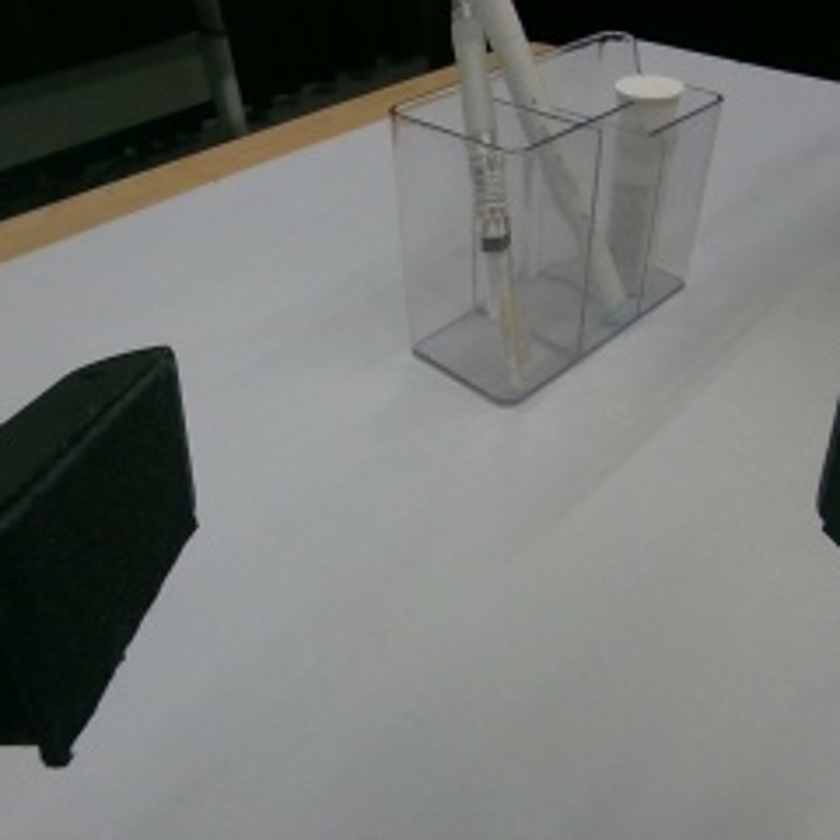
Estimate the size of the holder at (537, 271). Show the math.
Actual size ≈ 12.8 cm
Opposite edges: (551, 53), (573, 364)
Apparent size = √((573 − 551)² + (364 − 53)²) = 312 px
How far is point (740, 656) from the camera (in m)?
0.211
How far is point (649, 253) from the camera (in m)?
0.316
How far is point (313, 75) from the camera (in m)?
2.561
